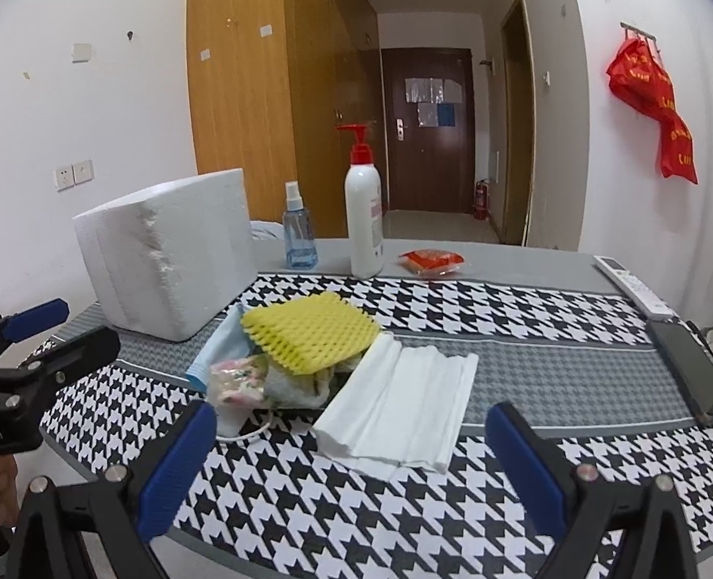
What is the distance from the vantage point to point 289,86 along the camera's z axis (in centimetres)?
124.7

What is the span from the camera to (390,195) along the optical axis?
12.668ft

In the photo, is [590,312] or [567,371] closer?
[567,371]

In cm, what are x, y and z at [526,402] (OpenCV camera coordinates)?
(13.3, 8.5, 21.6)

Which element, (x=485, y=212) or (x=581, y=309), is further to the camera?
(x=485, y=212)

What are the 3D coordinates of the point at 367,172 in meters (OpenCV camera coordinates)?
(0.014, -0.143, 0.381)

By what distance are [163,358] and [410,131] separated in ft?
12.456

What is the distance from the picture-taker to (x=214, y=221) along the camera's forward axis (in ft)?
1.140

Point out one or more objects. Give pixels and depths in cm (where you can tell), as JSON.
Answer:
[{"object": "houndstooth tablecloth", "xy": [491, 523], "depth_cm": 13.6}, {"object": "blue spray bottle", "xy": [299, 234], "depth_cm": 45.9}, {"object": "white pump bottle", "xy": [363, 213], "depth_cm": 39.1}, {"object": "red packet", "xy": [431, 260], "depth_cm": 41.8}, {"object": "white remote", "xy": [630, 285]}, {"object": "blue face mask", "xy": [214, 354]}]

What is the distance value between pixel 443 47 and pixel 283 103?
9.305 feet

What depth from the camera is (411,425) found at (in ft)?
0.670

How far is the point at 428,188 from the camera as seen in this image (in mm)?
3713

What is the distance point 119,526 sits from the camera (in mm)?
40

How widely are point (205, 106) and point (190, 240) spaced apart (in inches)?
59.08

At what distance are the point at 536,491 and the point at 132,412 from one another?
29.8 cm

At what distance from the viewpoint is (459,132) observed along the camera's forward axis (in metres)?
3.317

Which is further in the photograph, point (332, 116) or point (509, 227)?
point (509, 227)

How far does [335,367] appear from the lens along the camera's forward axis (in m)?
0.236
